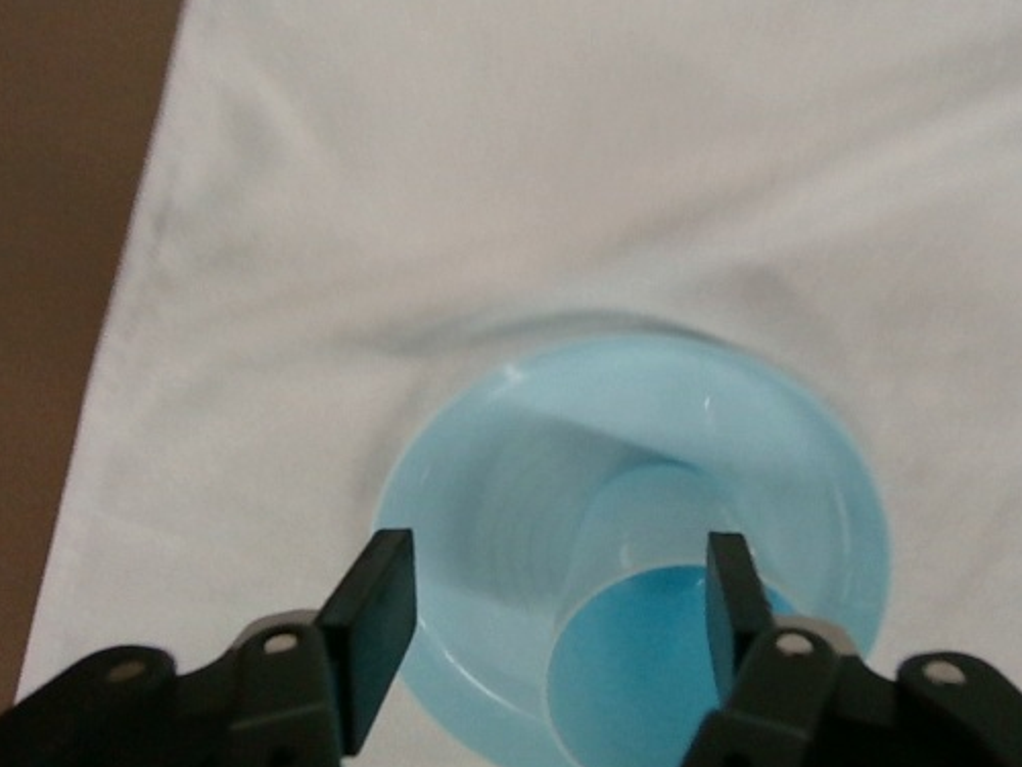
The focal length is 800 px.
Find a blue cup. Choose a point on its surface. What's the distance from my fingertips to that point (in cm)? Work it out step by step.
Where the fingertips would meet: pixel (557, 598), depth: about 16.4 cm
Blue cup: pixel (563, 493), depth: about 27.8 cm
Forward = object depth - fingertip depth = 27.8 - 16.4 = 11.4 cm
Right of the fingertips: about -0.5 cm
Down from the fingertips: about 0.6 cm
Distance = sqrt(forward^2 + right^2 + down^2) = sqrt(11.4^2 + (-0.5)^2 + 0.6^2) = 11.4 cm
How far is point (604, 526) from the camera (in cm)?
25.0
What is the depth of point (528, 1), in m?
0.244
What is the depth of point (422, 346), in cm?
26.9
